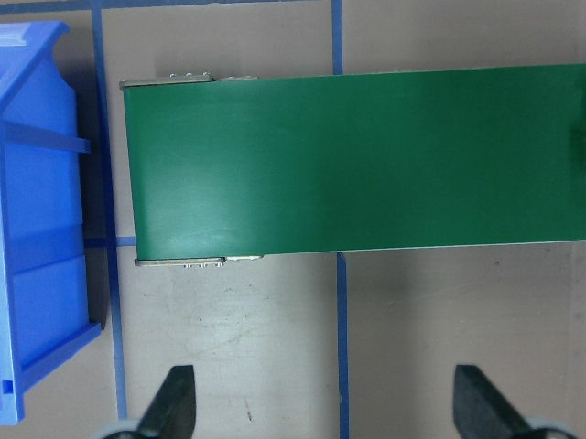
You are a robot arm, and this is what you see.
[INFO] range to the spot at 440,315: 44.2 centimeters
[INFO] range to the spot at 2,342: 30.8 centimeters
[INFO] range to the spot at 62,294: 39.2 centimeters
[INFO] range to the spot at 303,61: 42.2 centimeters
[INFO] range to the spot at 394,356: 44.6 centimeters
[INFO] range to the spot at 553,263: 43.6 centimeters
